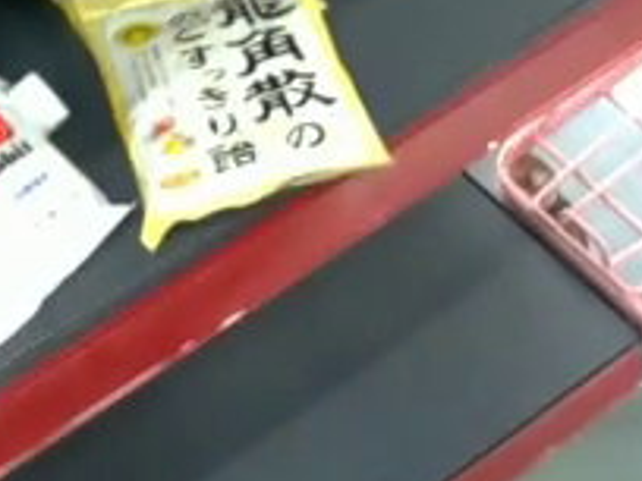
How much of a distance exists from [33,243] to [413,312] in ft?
1.654

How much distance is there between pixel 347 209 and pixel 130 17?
0.586ft

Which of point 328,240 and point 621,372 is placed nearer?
point 328,240

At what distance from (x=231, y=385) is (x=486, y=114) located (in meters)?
0.414

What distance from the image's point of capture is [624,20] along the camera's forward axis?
648 millimetres

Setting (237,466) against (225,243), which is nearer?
(225,243)

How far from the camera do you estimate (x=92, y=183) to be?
55.0cm

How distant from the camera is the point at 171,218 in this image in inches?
20.71

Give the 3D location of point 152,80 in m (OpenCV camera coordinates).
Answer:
(-0.095, -0.088, 0.577)

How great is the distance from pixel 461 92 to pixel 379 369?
39.2 cm

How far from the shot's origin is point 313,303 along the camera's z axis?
0.973 metres

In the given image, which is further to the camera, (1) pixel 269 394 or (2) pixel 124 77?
(1) pixel 269 394

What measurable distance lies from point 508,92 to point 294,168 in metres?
0.151

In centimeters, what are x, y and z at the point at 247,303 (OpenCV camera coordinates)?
(-4.1, 3.5, 56.0)

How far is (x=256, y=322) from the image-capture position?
95.9 cm

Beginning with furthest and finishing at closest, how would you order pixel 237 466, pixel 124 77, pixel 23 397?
1. pixel 237 466
2. pixel 124 77
3. pixel 23 397

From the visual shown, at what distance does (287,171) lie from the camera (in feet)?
1.760

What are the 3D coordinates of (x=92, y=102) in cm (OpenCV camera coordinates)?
(-13.2, -7.9, 59.3)

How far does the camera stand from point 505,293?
0.974 meters

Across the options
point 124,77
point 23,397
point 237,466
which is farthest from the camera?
point 237,466

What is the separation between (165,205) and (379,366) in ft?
1.474

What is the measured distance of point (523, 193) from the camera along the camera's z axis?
1.007 m

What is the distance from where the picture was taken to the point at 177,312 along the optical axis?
0.538 m
